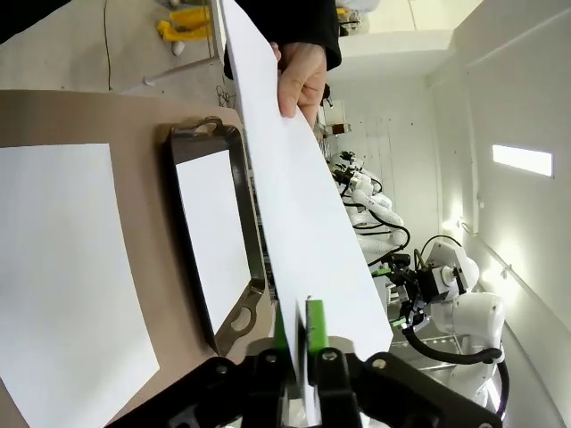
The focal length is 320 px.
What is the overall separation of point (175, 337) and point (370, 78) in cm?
407.5

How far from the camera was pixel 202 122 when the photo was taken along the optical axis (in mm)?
525

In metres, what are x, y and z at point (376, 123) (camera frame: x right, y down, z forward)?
(1.106, -1.401, 3.956)

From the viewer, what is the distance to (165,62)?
5.977 ft

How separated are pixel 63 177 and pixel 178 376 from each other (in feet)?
1.000

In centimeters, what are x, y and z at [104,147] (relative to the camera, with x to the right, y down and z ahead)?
(-21.0, -9.4, 31.4)

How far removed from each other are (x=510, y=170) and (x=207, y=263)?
2.859 m

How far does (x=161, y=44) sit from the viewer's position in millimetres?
1777

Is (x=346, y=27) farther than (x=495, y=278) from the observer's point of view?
Yes

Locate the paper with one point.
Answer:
[294, 195]

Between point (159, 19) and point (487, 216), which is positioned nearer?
point (159, 19)

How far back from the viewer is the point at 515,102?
2112 millimetres

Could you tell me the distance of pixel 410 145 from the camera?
3931 mm

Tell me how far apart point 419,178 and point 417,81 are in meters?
1.299

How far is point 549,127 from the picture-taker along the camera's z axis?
5.724 feet

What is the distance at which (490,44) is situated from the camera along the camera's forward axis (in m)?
2.212

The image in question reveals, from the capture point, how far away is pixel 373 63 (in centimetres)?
324.6

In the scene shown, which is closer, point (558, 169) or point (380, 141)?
point (558, 169)
